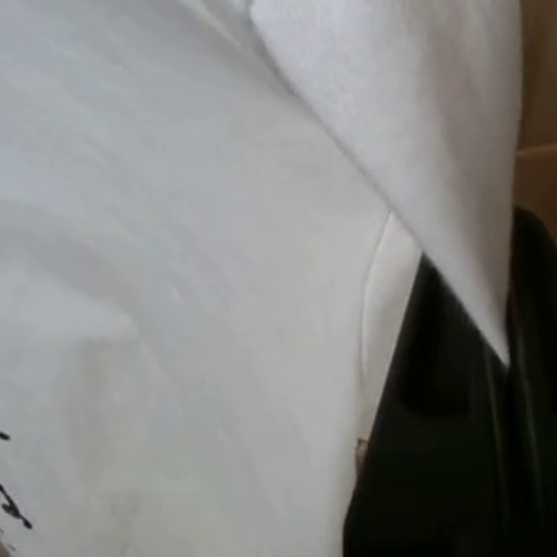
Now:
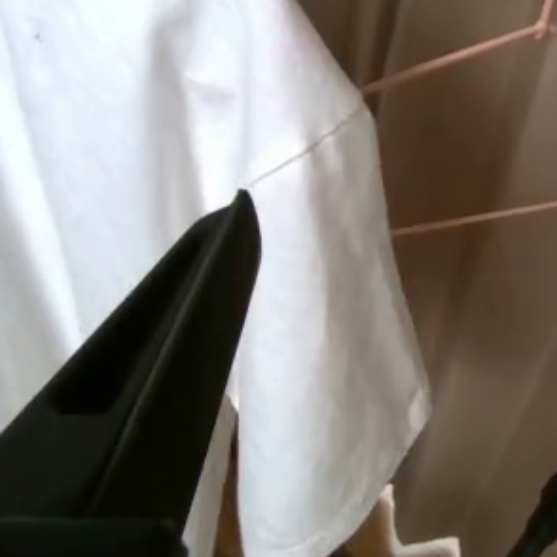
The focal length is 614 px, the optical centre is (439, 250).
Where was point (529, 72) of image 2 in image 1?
[551, 10]
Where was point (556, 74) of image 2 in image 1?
out of view
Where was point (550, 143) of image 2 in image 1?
out of view
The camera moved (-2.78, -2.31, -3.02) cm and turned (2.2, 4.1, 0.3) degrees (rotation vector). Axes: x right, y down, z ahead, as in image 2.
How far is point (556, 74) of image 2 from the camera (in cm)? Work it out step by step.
Match in image 1: out of view, so can't triangulate
Depth by eye ~ 58.2 cm
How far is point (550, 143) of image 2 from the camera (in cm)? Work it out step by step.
Match in image 1: out of view, so can't triangulate
Depth by eye ~ 63.3 cm
